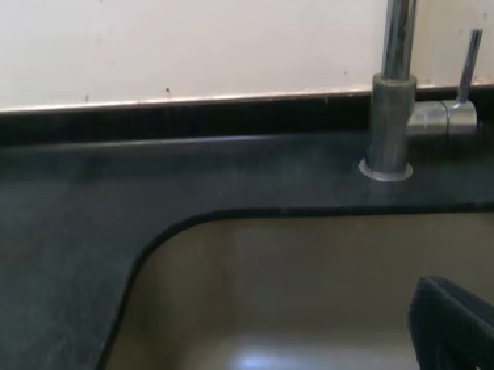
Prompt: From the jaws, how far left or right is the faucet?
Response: Right: 170 mm.

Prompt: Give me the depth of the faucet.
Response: 372 mm.

